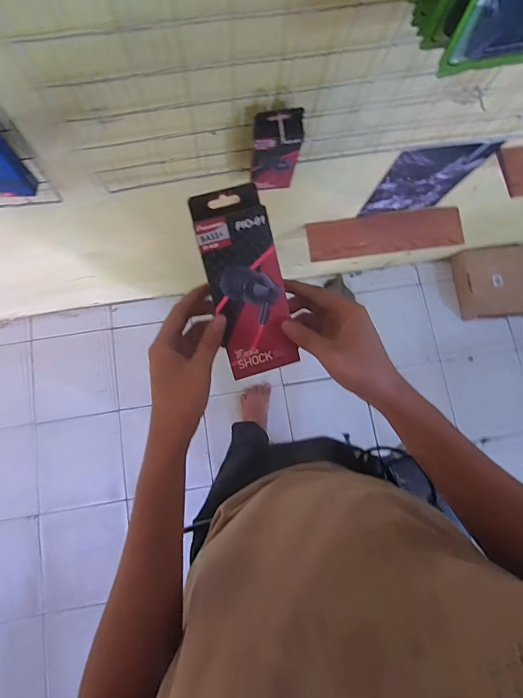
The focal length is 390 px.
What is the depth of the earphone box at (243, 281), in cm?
38.3
